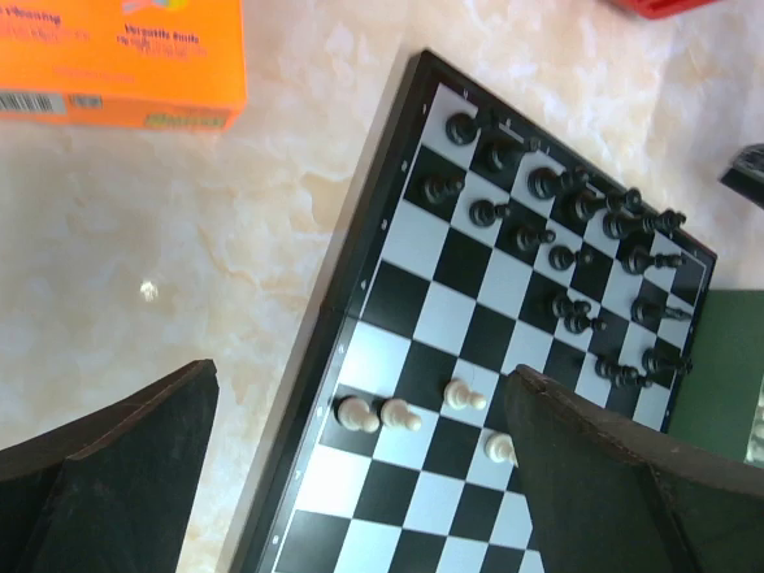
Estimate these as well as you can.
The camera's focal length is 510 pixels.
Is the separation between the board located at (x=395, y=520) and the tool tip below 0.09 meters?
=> No
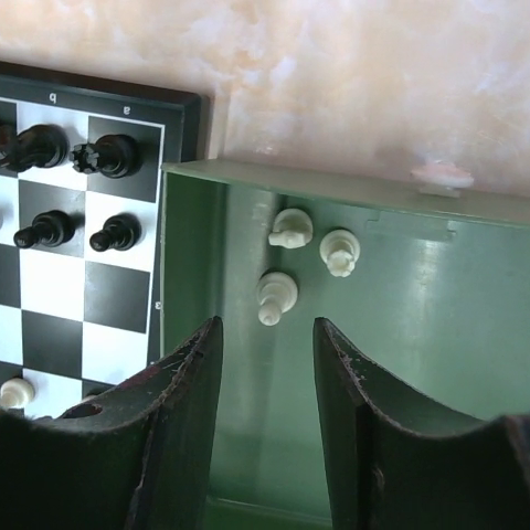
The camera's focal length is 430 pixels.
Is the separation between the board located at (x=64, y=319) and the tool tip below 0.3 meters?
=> Yes
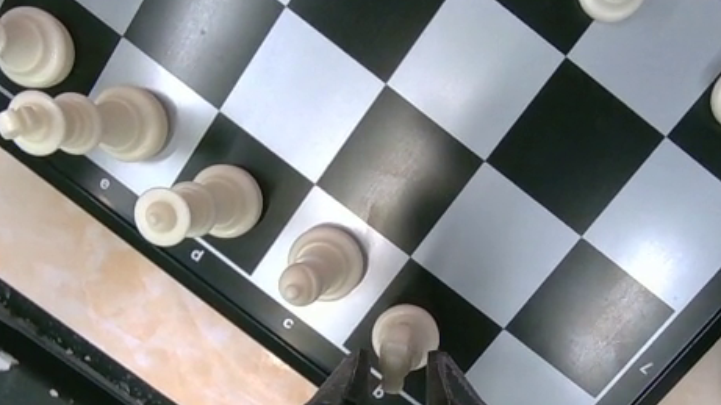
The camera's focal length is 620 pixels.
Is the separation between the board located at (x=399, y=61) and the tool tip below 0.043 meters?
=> No
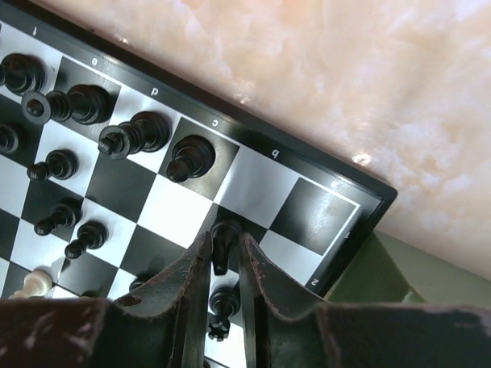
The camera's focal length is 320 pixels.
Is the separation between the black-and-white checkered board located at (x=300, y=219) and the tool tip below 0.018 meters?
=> No
